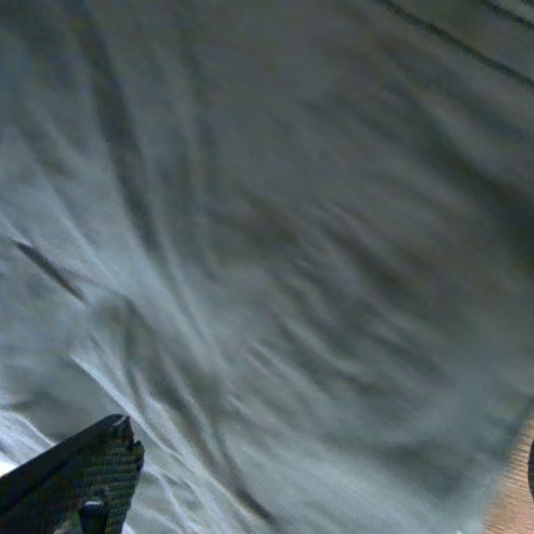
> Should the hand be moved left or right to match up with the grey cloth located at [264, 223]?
left
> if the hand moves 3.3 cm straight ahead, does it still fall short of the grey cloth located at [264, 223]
Yes
